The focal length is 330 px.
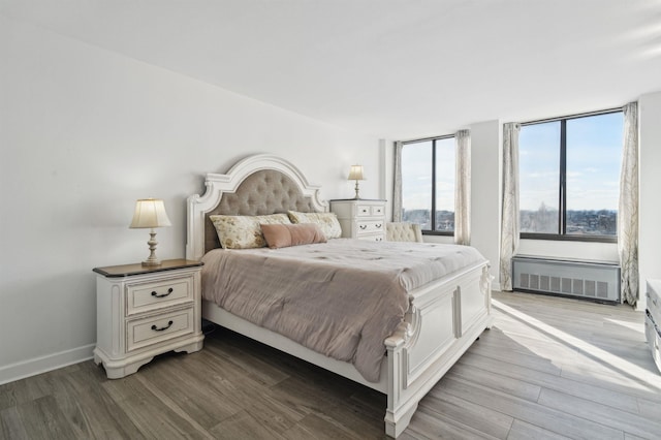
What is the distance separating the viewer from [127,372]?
2307 millimetres

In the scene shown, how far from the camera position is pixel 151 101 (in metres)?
2.92

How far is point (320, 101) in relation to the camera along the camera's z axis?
12.6 feet

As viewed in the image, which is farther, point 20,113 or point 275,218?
point 275,218

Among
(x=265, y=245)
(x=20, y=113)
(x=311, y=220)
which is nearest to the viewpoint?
(x=20, y=113)

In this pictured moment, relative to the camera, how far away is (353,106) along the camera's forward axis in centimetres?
405

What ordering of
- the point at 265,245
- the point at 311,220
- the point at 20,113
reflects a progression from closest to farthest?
the point at 20,113 → the point at 265,245 → the point at 311,220

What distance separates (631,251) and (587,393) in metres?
2.86

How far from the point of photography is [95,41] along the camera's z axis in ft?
8.30

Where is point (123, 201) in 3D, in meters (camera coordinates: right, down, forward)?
(-1.71, -0.15, 2.75)

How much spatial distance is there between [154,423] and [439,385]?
1.69m

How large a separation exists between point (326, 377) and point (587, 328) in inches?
104

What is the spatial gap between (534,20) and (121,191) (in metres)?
3.31

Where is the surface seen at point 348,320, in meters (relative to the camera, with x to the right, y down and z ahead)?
(0.10, 0.57, 1.88)

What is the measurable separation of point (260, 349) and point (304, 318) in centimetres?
90

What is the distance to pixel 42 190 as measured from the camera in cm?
237

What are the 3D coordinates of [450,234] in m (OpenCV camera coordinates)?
(2.01, 0.25, 5.57)

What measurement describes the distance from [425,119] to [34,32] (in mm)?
4096

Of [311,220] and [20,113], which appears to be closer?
[20,113]

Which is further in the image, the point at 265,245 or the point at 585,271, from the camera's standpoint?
the point at 585,271

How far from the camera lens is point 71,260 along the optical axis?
250 cm

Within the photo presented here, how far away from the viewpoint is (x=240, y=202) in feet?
11.4

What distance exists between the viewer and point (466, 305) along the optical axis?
2.59 m
